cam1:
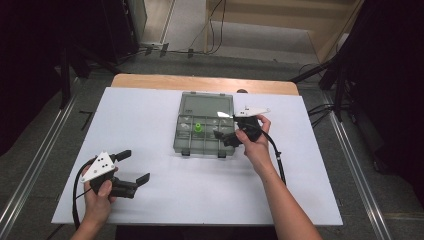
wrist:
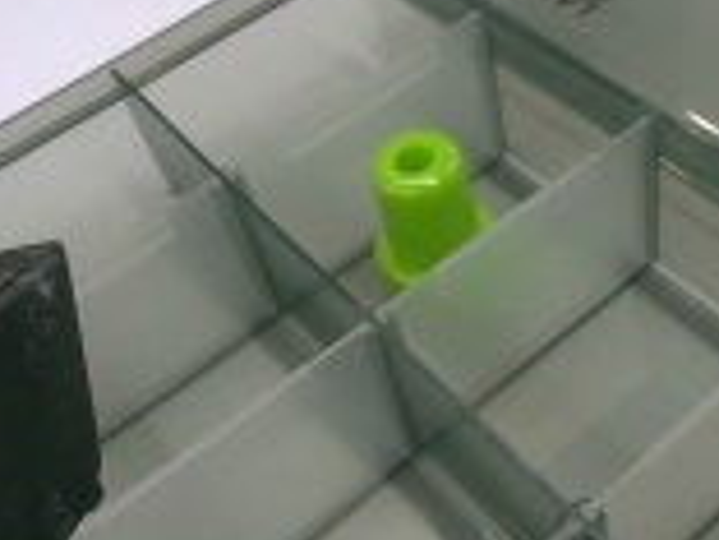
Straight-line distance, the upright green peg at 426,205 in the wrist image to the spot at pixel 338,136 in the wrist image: 3 centimetres.
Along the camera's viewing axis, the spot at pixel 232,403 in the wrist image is 21 centimetres out.
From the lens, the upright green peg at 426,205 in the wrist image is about 19 centimetres away.
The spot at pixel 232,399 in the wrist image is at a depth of 21 centimetres.
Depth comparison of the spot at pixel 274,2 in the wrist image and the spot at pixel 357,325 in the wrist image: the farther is the spot at pixel 274,2 in the wrist image.
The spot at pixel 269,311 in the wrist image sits 22 centimetres from the camera.
